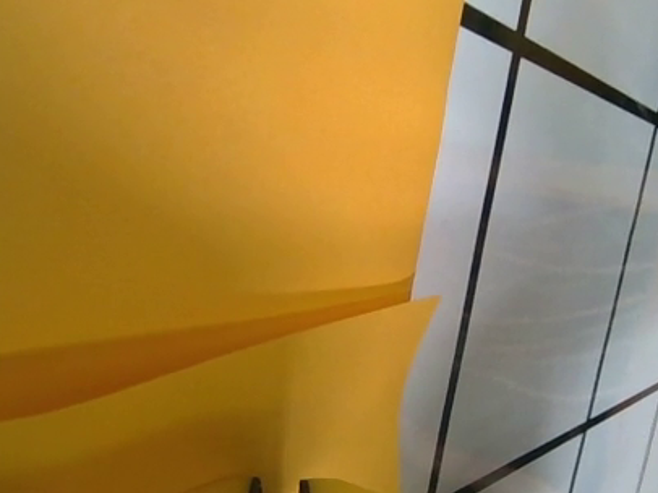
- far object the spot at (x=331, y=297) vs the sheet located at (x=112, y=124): The spot at (x=331, y=297).
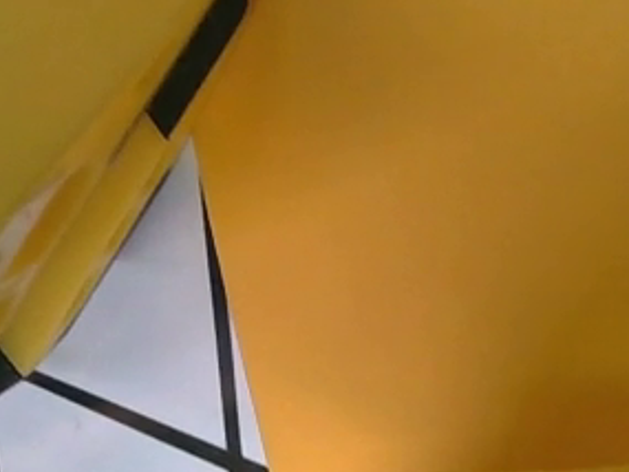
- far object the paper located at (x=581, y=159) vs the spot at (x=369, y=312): The spot at (x=369, y=312).
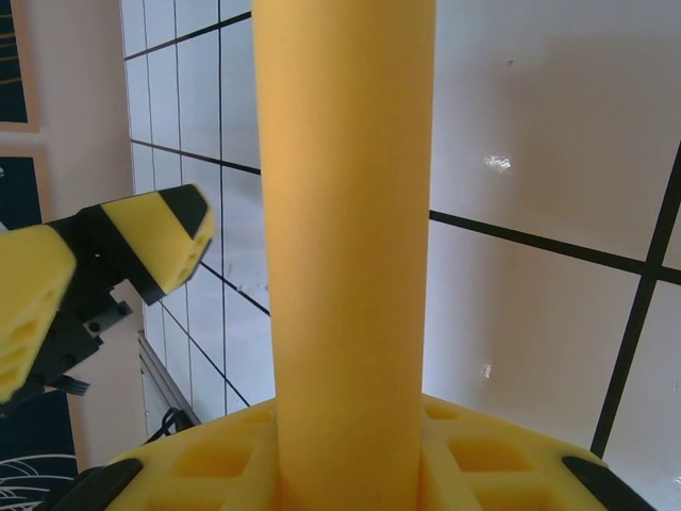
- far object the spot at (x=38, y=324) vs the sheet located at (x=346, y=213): The spot at (x=38, y=324).
